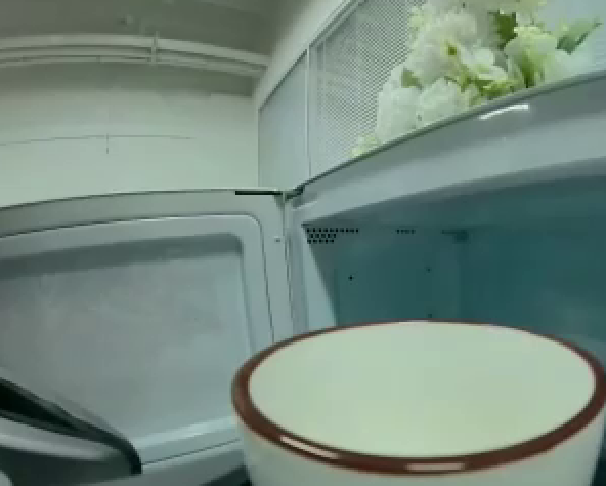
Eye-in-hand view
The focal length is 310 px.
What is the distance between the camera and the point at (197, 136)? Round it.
about 295cm
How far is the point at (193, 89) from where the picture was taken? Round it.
about 298cm
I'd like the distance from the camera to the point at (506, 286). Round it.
about 34cm
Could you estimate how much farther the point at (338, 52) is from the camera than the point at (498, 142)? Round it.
about 157cm
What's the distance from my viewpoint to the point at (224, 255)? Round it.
about 28cm
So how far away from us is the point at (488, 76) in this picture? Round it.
about 13cm
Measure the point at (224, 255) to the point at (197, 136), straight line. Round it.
about 298cm
